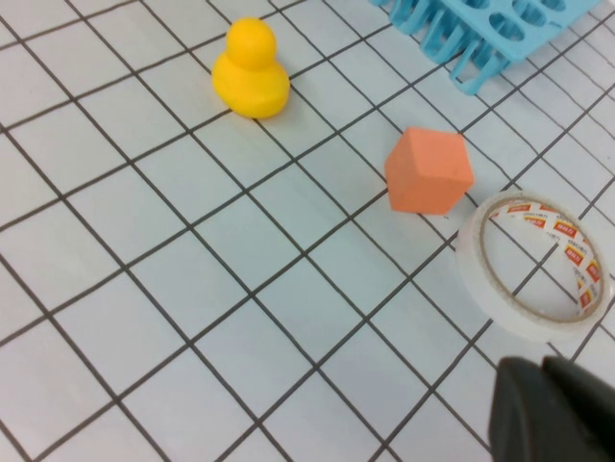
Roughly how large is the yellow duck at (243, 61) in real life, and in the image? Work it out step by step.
Physical span ~ 5.4 cm
Opposite edges: (231, 25), (262, 117)
Apparent span = sqrt((262 - 231)**2 + (117 - 25)**2) = 97 px
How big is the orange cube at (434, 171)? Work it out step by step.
Physical span ~ 5.2 cm
Opposite edges: (385, 171), (471, 171)
Apparent span = 471 - 385 = 86 px
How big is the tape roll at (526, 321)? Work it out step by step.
Physical span ~ 9.1 cm
Opposite edges: (475, 210), (589, 325)
Apparent span = sqrt((589 - 475)**2 + (325 - 210)**2) = 162 px
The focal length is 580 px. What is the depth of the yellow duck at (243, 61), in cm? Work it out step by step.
Distance from the camera = focal length * physical span / apparent span = 580 * 5.4 / 97 = 32.3 cm
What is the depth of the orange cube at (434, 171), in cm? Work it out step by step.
Distance from the camera = focal length * physical span / apparent span = 580 * 5.2 / 86 = 35.1 cm
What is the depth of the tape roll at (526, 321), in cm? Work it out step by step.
Distance from the camera = focal length * physical span / apparent span = 580 * 9.1 / 162 = 32.6 cm
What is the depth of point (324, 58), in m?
0.401
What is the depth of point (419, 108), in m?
0.406
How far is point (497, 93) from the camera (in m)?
0.441
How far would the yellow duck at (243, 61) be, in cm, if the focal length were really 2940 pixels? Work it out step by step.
Distance from the camera = focal length * physical span / apparent span = 2940 * 5.4 / 97 = 163.7 cm
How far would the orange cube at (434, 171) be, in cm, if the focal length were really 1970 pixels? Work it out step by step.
Distance from the camera = focal length * physical span / apparent span = 1970 * 5.2 / 86 = 119.1 cm
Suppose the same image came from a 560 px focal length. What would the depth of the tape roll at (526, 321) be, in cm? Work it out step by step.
Distance from the camera = focal length * physical span / apparent span = 560 * 9.1 / 162 = 31.5 cm
